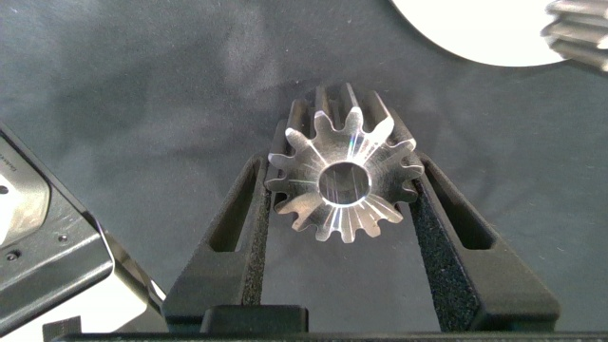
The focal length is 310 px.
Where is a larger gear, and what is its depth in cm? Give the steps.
Pixel: (349, 170)
Edges: (273, 143), (412, 186)
Span in pixels = sqrt((412 - 273)**2 + (186 - 143)**2) = 145 px
Physical span ~ 4.9 cm
Distance from the camera = focal length * physical span / span in pixels = 310 * 4.9 / 145 = 10.5 cm
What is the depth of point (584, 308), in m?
0.217
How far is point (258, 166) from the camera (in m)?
0.114
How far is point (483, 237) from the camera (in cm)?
8.2
